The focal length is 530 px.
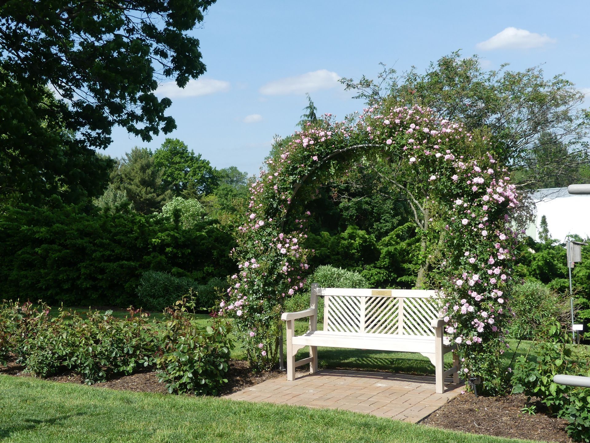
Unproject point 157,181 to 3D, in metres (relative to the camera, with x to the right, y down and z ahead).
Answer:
(-11.03, -3.23, 42.41)

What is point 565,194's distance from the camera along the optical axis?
72.6 ft

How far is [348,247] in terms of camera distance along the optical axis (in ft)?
46.8

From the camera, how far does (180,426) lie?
166 inches

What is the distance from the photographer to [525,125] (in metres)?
14.7

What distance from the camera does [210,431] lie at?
4105 millimetres

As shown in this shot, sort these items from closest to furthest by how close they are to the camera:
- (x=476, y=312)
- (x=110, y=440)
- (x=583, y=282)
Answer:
(x=110, y=440)
(x=476, y=312)
(x=583, y=282)

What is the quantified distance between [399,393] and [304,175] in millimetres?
2807

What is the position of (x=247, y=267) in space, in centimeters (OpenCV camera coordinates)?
(-60, 58, 666)

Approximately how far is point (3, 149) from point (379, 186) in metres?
9.74

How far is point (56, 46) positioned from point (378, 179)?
903 centimetres

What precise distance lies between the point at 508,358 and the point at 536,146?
9.28 meters

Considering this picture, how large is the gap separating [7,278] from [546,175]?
14596 mm

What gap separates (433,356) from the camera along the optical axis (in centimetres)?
556

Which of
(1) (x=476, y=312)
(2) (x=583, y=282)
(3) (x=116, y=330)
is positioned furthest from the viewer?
(2) (x=583, y=282)

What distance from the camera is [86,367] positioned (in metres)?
6.04

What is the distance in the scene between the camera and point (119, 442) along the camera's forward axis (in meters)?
3.86

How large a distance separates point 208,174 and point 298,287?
166 feet

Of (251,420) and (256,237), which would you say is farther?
(256,237)

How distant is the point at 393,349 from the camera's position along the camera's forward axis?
5754mm

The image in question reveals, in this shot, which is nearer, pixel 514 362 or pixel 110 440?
pixel 110 440

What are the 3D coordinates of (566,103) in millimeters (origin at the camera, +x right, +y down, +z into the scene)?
(7494, -3248, 14648)

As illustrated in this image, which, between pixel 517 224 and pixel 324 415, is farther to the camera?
pixel 517 224
